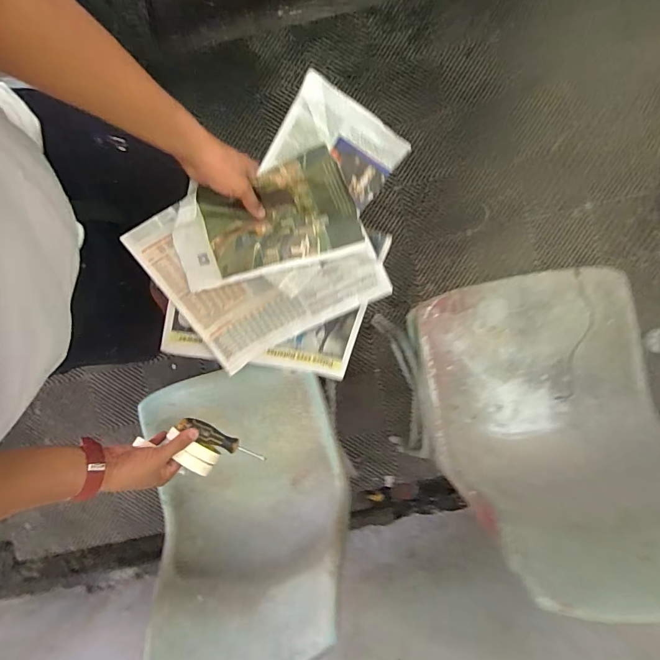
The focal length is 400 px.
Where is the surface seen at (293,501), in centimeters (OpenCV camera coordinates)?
(-9.3, 43.0, 100.1)

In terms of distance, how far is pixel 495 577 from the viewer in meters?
1.026

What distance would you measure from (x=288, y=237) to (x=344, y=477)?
0.655m

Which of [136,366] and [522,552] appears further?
[136,366]

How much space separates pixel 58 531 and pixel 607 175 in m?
2.281

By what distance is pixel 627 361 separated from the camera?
859mm

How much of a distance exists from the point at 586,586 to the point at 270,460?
2.317ft

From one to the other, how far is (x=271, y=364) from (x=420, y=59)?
4.030ft

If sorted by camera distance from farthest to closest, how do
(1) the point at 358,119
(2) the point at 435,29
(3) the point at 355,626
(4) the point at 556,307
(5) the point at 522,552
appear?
(2) the point at 435,29
(3) the point at 355,626
(4) the point at 556,307
(5) the point at 522,552
(1) the point at 358,119

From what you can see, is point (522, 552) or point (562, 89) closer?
point (522, 552)

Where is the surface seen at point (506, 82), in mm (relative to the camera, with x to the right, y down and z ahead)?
(595, -834, 1341)

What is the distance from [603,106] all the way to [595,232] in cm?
41.9

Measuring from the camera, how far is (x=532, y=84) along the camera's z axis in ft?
4.420

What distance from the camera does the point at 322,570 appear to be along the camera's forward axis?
0.794m

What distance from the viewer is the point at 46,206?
1.388 feet

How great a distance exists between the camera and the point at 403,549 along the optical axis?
4.083 feet

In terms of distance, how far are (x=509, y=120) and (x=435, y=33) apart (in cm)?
37.8

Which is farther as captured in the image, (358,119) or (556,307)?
(556,307)

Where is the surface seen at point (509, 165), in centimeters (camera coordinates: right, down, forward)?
(61.7, -56.3, 136.5)

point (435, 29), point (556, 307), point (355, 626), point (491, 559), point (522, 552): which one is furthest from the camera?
point (435, 29)

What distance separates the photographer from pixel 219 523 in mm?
993

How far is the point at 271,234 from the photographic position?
59.9 cm

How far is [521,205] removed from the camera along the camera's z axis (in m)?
1.371
